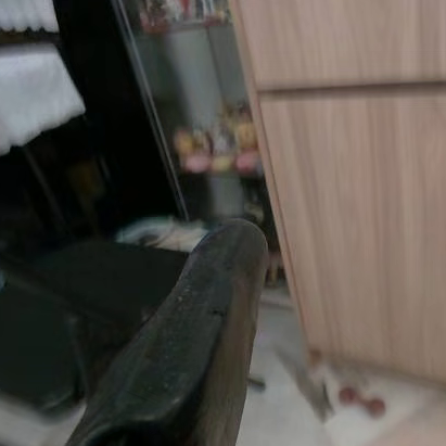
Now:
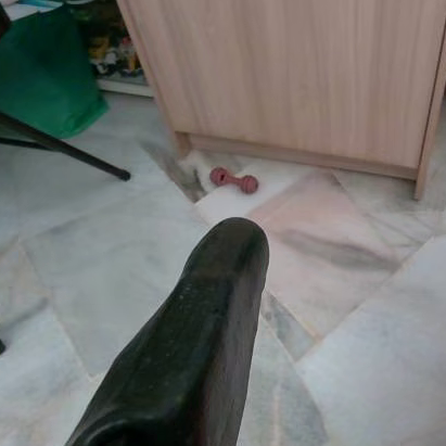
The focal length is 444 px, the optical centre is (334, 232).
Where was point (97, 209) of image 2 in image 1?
hidden
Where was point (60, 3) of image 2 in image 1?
hidden
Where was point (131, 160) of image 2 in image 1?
[267, 370]
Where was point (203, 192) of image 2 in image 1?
[331, 412]
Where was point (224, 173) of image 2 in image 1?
[352, 393]
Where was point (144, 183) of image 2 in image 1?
[277, 396]
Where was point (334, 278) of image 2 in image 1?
out of view
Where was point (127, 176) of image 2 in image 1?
[262, 386]
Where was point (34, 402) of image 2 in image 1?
out of view
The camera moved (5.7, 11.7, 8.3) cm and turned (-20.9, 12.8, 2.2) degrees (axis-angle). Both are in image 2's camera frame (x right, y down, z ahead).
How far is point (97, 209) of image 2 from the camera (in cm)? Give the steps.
Same point in image 1: hidden, so can't triangulate
Depth by eye ~ 93.0 cm
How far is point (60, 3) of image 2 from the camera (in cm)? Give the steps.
Same point in image 1: hidden, so can't triangulate
Depth by eye ~ 100.1 cm
